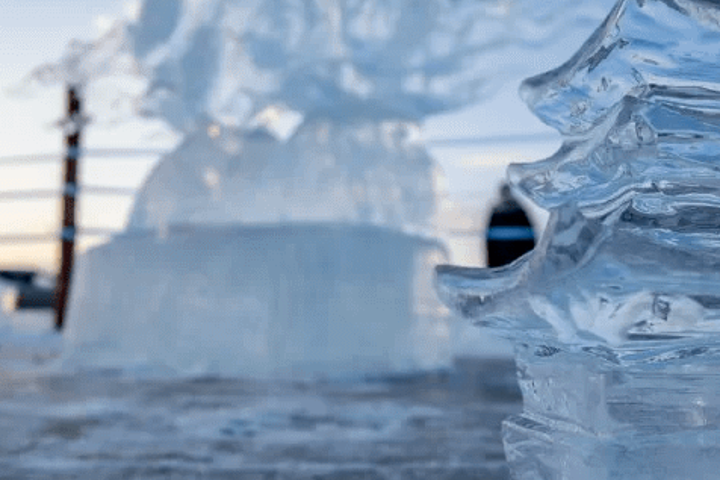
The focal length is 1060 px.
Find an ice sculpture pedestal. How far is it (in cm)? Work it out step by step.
Pixel: (260, 302)
Opposite edges: (74, 306), (436, 299)
Size in the image = √((436 − 74)² + (306 − 299)²) = 362 px
Real size ≈ 123.4 cm
Depth = focal length × real size ÷ size in the image = 1060 × 123.4 ÷ 362 = 361.3 cm
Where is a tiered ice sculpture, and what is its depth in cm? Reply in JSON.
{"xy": [328, 52], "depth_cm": 377.6}
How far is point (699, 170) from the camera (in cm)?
108.2
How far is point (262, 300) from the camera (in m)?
3.537
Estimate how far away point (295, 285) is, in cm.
352.8
